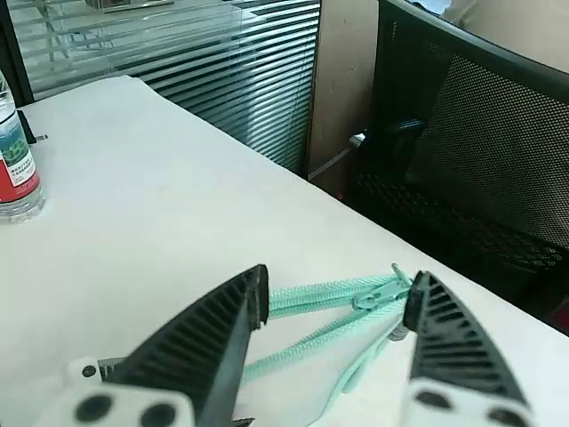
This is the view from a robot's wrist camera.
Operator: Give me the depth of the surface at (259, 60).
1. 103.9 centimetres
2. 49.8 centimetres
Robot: 1
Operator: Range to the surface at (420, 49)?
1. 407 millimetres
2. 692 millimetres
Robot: 2
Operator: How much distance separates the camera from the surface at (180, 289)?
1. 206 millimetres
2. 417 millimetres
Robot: 2
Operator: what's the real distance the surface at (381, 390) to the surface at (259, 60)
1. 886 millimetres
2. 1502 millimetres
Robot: 1
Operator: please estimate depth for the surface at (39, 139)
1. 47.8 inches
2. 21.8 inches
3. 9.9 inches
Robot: 2
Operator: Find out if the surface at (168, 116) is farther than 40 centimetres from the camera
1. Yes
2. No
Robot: 1
